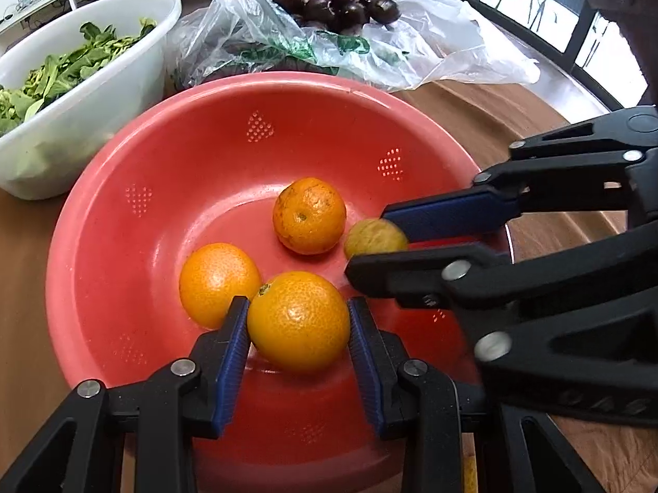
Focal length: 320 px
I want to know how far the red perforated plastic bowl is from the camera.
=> about 0.176 m
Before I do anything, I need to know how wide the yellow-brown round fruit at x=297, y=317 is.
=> about 0.035 m
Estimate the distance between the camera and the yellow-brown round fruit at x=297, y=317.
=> about 0.101 m
